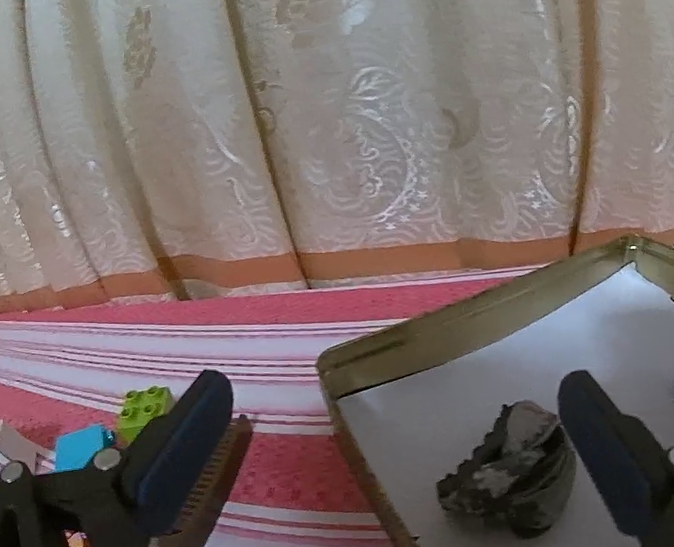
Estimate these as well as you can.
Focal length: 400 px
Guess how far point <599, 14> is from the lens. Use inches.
8.6 inches
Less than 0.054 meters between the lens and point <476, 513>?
no
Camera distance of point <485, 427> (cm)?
19.2 centimeters
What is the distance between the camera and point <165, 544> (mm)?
139 millimeters
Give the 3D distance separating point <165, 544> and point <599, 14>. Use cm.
44.9 centimeters
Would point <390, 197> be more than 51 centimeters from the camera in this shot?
no
